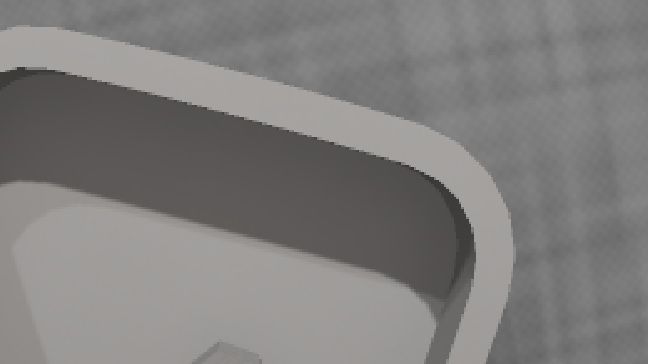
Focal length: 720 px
how far away is the tray @ (95, 332) from the spot at (611, 335)
~9.9 cm.

What's the depth to the spot at (287, 33)?
~12.4 cm.

Looking at this photo, what's the depth of the tray @ (95, 332)?
~12.2 cm.

Camera distance of the spot at (397, 165)?
~12.4 cm.

